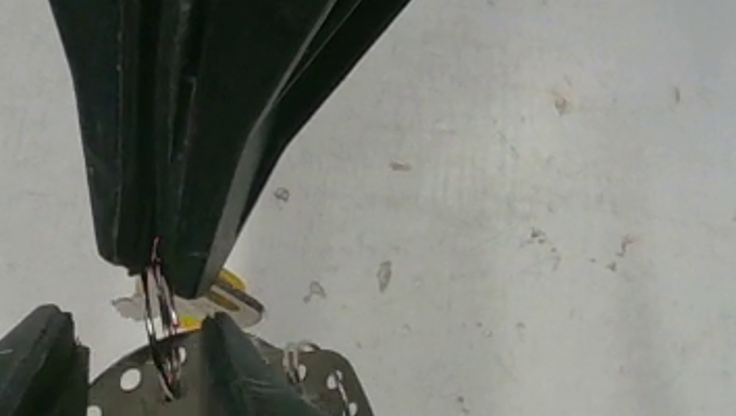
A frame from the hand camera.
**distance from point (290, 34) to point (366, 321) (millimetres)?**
205 millimetres

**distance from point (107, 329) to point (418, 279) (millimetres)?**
105 millimetres

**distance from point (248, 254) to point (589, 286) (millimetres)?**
112 millimetres

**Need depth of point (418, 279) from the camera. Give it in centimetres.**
31.0 centimetres

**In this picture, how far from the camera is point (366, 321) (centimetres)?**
30.0 centimetres

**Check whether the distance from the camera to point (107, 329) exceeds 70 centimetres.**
no

